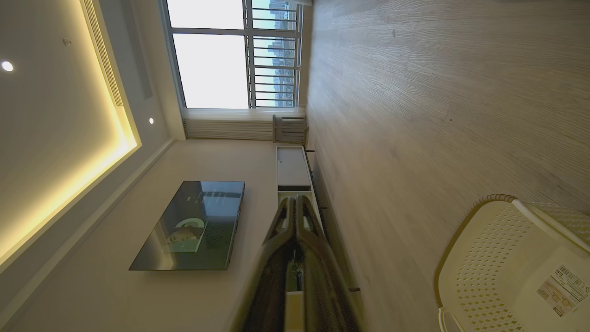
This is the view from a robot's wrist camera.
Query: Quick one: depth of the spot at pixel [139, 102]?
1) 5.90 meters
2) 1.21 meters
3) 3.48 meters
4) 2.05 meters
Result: 3
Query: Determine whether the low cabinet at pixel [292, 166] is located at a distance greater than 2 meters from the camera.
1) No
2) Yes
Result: 2
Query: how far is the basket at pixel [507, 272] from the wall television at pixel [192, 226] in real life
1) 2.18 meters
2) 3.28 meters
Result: 1
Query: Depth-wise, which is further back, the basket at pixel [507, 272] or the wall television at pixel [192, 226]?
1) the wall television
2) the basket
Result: 1
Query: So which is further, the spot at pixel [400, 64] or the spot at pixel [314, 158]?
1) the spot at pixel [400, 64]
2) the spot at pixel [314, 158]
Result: 2
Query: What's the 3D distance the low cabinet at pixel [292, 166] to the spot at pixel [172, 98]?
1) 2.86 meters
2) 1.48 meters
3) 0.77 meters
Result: 1
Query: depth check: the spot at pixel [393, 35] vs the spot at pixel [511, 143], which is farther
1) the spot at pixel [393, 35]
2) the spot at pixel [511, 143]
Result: 1
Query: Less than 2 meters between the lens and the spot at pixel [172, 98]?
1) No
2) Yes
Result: 1
